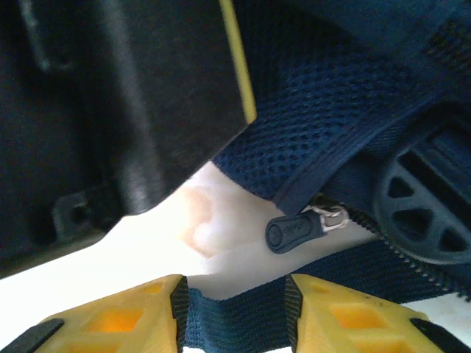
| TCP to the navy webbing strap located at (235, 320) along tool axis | 1.1 centimetres |
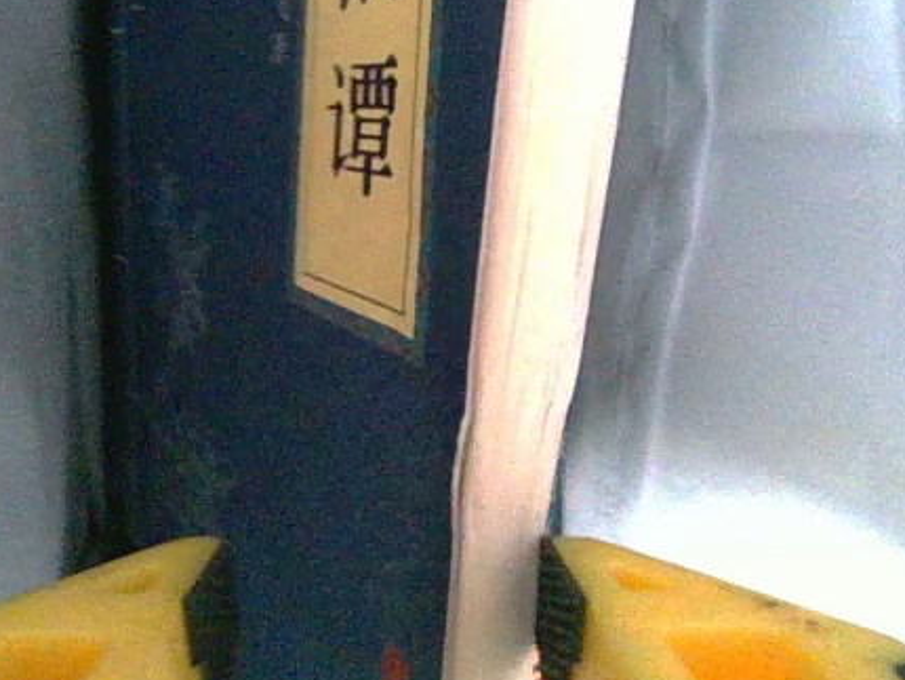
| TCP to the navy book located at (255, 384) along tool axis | 4.2 centimetres |
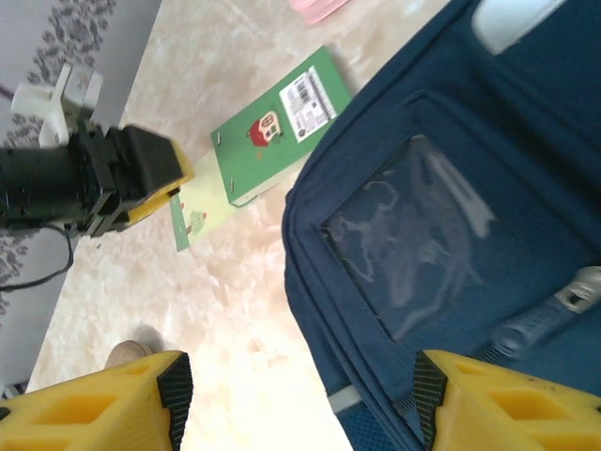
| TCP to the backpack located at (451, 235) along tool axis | 8.5 centimetres |
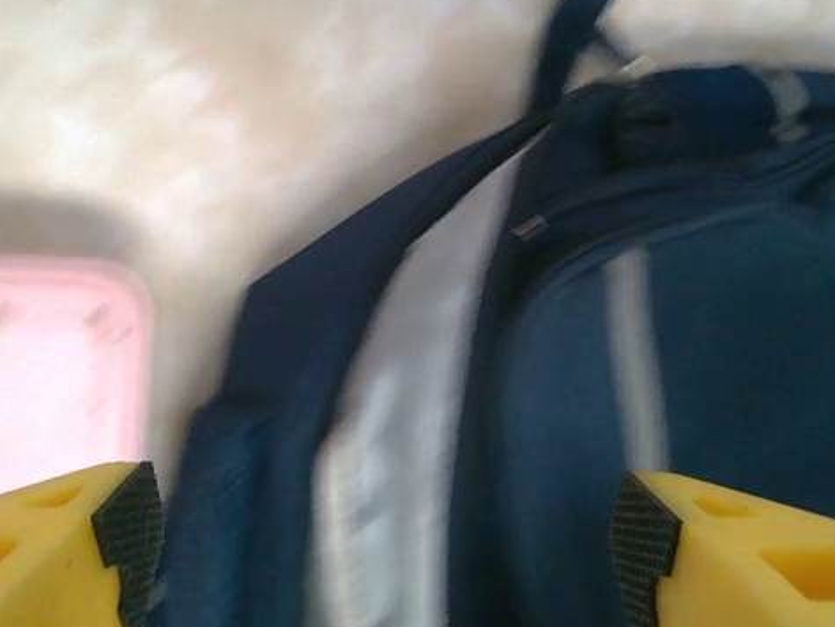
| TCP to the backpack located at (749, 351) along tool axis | 14.0 centimetres |
